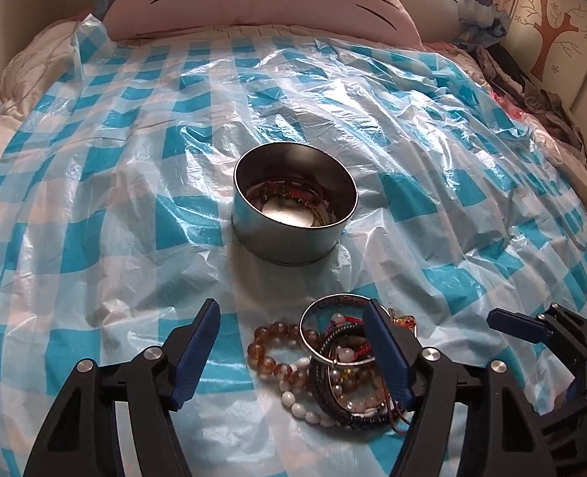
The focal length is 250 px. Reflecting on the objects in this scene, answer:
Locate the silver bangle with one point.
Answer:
(332, 329)

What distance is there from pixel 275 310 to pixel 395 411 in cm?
11.1

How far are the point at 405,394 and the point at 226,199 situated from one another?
0.205 meters

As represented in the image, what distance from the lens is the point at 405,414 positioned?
0.418 ft

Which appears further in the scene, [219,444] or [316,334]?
[316,334]

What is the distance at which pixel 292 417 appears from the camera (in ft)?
0.414

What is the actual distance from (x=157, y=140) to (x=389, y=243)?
0.267 m

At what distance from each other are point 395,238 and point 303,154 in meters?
0.116

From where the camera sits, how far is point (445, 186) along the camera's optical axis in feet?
0.867

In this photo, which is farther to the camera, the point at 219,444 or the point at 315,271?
the point at 315,271

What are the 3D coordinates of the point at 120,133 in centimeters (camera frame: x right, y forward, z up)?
(-22.6, 25.4, 13.7)

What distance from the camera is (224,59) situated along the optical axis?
17.78 inches

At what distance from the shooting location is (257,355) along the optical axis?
0.149m

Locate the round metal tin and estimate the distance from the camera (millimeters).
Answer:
(292, 217), 225 millimeters

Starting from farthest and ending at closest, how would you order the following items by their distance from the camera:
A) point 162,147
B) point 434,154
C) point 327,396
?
point 434,154
point 162,147
point 327,396

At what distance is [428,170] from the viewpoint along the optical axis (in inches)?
10.74

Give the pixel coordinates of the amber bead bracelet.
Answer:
(268, 351)

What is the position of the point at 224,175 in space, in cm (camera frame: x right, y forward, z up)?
(-6.7, 23.8, 6.1)

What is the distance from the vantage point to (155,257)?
17.1 centimetres

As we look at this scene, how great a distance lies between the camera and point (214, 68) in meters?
0.411
